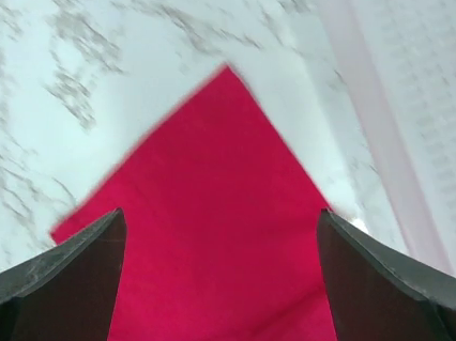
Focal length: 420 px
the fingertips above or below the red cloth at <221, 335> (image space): above
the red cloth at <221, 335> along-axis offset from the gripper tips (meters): 0.022
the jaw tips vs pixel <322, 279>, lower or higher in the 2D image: higher
